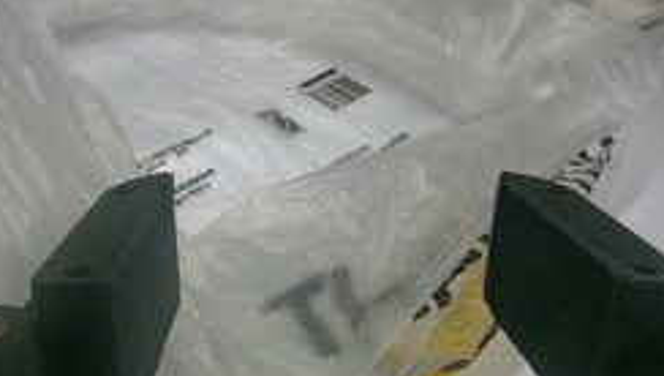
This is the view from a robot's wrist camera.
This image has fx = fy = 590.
* **the spot at pixel (417, 42)-the spot at pixel (578, 322) closer to camera:** the spot at pixel (578, 322)
* **the spot at pixel (493, 23) depth:** 29.5 centimeters
* **sensor-to-spot at pixel (518, 238) distance:** 10.1 centimeters
* **d(the spot at pixel (518, 238), the spot at pixel (360, 39)):** 25.2 centimeters
